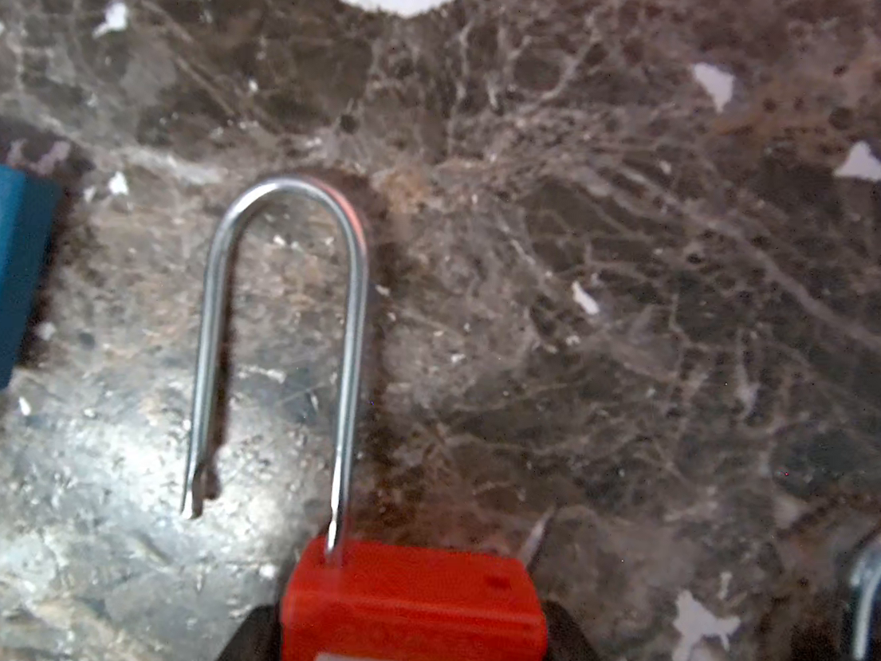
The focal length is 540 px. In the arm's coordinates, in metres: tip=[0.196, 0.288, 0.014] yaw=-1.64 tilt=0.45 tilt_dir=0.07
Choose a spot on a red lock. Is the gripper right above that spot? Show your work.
Red lock: at (413, 592)
Going straight down, the gripper lands at: (394, 634)
Gap right in the image ≈ 0.003 m
Gap up in the image ≈ 0.014 m
Image right, in the arm's axes = (cos(yaw), sin(yaw)) = (cos(-1.64), sin(-1.64)) = (-0.069, -0.998)
Image up, in the arm's axes = (-sin(yaw), cos(yaw)) = (0.998, -0.069)
Move = gap right × image right + gap up × image up = 0.003 × (-0.069, -0.998) + 0.014 × (0.998, -0.069) = (0.014, -0.004) m
Target = tip + move = (0.196, 0.288) + (0.014, -0.004) = (0.210, 0.284) m
Distance to move = √(0.014² + (-0.004)²) = 0.015 m
Lined up (within 0.02 m)? 0.015 < 0.02, so yes
